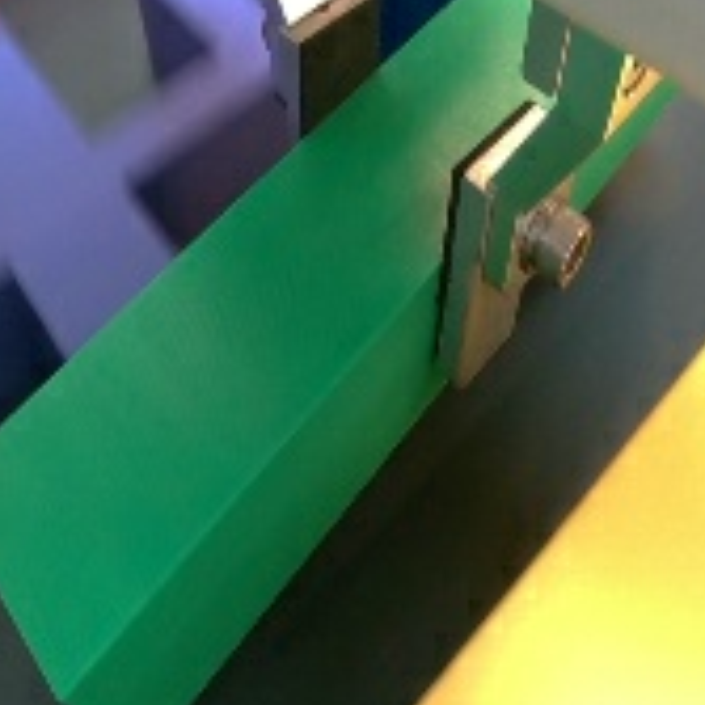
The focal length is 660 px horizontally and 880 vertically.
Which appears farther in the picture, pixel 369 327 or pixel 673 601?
pixel 369 327

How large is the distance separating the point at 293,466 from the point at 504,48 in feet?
0.277

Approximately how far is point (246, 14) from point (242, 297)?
4.17 inches

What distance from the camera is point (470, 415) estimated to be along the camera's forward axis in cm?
17.2

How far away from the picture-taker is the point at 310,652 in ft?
0.473

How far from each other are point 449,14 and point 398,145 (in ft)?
0.113

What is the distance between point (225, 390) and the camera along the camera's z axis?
0.110m

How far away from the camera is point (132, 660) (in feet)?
0.324

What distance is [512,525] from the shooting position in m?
0.158

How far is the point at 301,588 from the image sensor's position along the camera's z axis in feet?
0.495

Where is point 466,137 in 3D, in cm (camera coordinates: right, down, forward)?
(2.3, -3.2, 13.5)

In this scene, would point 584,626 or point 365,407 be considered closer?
point 584,626

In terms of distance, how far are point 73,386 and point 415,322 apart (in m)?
0.060

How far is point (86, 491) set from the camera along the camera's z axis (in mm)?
101

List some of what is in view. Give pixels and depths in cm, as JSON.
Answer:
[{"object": "board", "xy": [686, 660], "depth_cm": 9.1}, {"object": "green bar", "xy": [251, 420], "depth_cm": 10.7}]

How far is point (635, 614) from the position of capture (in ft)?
0.307

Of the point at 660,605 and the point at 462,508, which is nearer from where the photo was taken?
the point at 660,605

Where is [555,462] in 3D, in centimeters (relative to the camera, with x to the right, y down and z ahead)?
(5.1, 2.1, 16.6)
